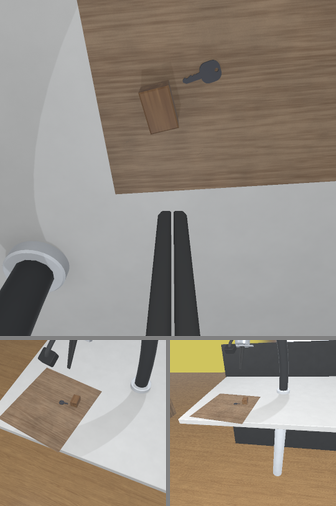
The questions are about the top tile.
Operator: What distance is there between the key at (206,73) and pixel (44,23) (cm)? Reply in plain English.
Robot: The vector from the key at (206,73) to pixel (44,23) has a length of 16 centimetres.
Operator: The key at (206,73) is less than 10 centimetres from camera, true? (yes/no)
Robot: no
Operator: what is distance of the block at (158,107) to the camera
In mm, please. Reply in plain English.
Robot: The distance between the lens and the block at (158,107) is 272 millimetres.
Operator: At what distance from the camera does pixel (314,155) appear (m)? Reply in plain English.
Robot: Pixel (314,155) is at a depth of 0.33 metres.
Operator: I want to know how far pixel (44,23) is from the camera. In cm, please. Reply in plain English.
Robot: Pixel (44,23) lies at roughly 26 centimetres from the camera.
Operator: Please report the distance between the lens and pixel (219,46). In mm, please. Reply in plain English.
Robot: The distance from the camera to pixel (219,46) is 273 millimetres.
